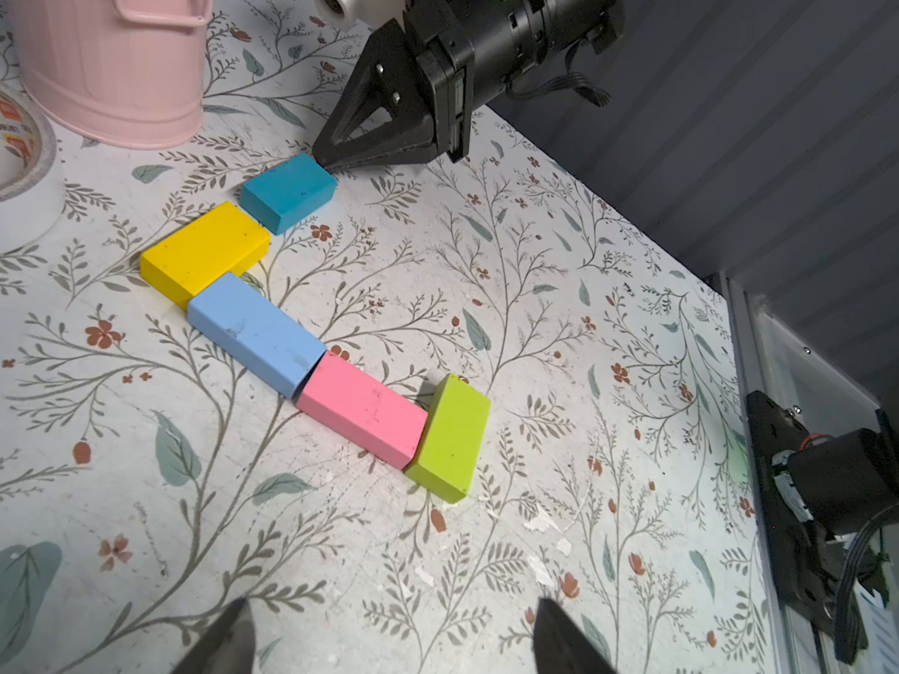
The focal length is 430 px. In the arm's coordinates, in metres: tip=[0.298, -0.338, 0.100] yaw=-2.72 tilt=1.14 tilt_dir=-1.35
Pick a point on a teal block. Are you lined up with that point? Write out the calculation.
Teal block: at (285, 194)
Going straight down, the gripper lands at: (302, 656)
Offset right in the picture ≈ -0.044 m
Offset up in the picture ≈ 0.219 m
Picture right, in the arm's axes = (cos(yaw), sin(yaw)) = (cos(-2.72), sin(-2.72)) = (-0.912, -0.409)
Picture up, in the arm's axes = (-sin(yaw), cos(yaw)) = (0.409, -0.912)
Move = offset right × picture right + offset up × picture up = -0.044 × (-0.912, -0.409) + 0.219 × (0.409, -0.912) = (0.130, -0.182) m
New position = tip + move = (0.298, -0.338) + (0.130, -0.182) = (0.428, -0.520) m
Distance to move = √(0.130² + (-0.182)²) = 0.224 m
Lined up (within 0.02 m)? 0.224 ≥ 0.02, so no
